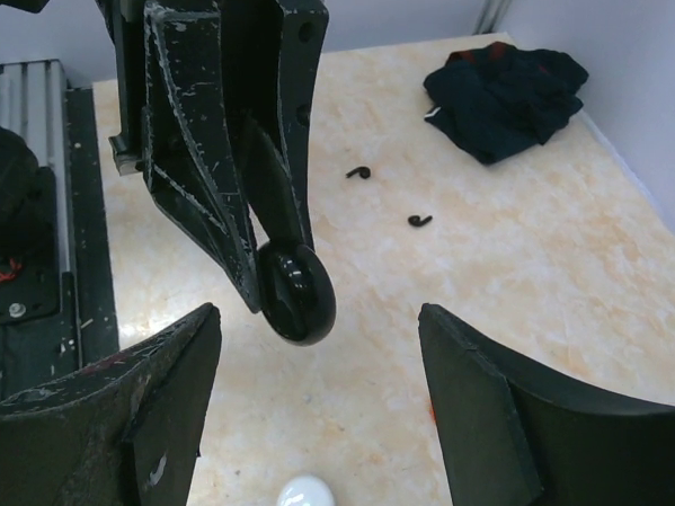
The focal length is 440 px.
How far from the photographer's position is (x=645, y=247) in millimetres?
578

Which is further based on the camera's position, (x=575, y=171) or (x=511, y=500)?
(x=575, y=171)

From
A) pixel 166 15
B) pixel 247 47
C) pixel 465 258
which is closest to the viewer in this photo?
pixel 166 15

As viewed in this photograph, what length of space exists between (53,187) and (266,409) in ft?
1.195

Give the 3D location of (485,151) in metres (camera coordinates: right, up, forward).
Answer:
(0.203, 0.139, 0.607)

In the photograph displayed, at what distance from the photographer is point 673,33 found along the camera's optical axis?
547 mm

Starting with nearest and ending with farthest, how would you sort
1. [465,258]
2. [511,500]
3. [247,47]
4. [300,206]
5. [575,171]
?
[511,500] → [247,47] → [300,206] → [465,258] → [575,171]

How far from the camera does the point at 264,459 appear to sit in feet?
1.313

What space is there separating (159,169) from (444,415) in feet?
0.499

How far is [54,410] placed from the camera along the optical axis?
0.062 meters

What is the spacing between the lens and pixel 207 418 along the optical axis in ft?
1.352

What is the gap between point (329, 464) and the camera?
404mm

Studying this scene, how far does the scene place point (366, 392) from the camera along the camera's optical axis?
0.441 m

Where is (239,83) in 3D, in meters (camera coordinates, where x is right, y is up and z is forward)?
(-0.041, 0.071, 0.184)

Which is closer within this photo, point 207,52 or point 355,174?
point 207,52

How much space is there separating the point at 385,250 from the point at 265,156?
346 millimetres

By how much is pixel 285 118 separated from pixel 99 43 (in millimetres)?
613

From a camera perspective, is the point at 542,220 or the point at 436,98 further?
the point at 436,98

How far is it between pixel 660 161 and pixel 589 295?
0.765 feet

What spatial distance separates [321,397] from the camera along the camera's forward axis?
434mm

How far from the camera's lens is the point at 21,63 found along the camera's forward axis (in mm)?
624

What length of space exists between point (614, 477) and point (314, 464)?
0.389m

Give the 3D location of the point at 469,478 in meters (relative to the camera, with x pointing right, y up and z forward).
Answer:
(0.030, -0.051, 0.100)
